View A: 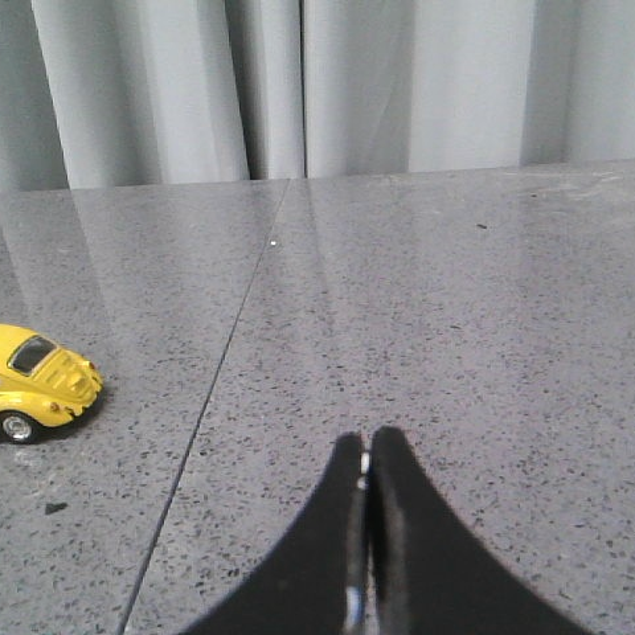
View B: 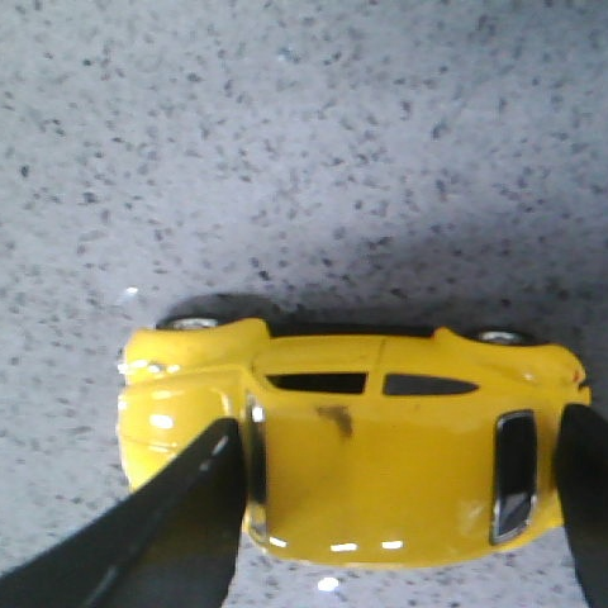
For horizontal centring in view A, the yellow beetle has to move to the right.
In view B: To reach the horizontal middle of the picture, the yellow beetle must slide left.
